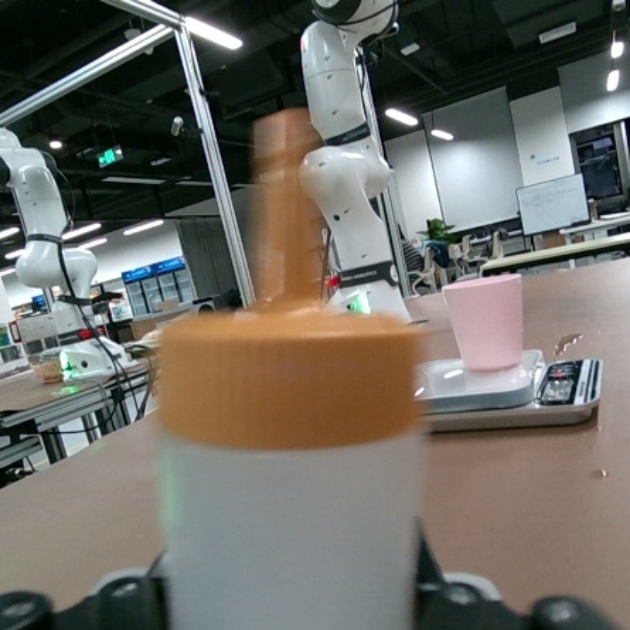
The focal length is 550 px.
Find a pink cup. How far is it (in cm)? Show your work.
Pixel: (484, 305)
Edges: (481, 278), (499, 368)
Size in pixels = √((499 − 481)² + (368 − 278)²) = 92 px
True size ≈ 8.8 cm
Distance from the camera = focal length × true size ÷ size in pixels = 550 × 8.8 ÷ 92 = 52.6 cm
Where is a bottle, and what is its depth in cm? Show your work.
Pixel: (292, 470)
Edges: (162, 394), (412, 394)
Size in pixels = 412 − 162 = 250 px
True size ≈ 4.4 cm
Distance from the camera = focal length × true size ÷ size in pixels = 550 × 4.4 ÷ 250 = 9.7 cm
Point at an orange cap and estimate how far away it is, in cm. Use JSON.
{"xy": [286, 374], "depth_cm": 8.9}
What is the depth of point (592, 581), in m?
0.25
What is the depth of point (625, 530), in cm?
28.8
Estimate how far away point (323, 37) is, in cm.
97.6
